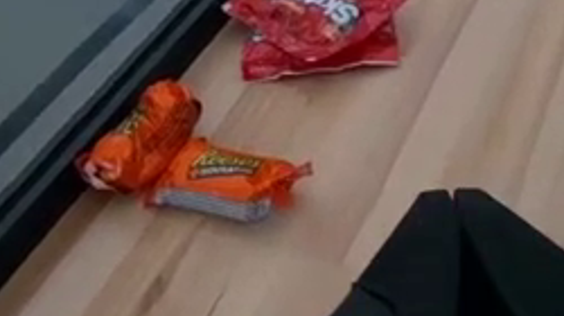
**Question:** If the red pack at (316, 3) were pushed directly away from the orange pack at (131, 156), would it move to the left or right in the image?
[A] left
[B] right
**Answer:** [B]

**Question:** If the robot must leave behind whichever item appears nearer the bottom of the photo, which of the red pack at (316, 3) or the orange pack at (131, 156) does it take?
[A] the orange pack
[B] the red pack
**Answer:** [B]

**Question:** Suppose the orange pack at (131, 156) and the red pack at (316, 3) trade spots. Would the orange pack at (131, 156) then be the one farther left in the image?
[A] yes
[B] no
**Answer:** [B]

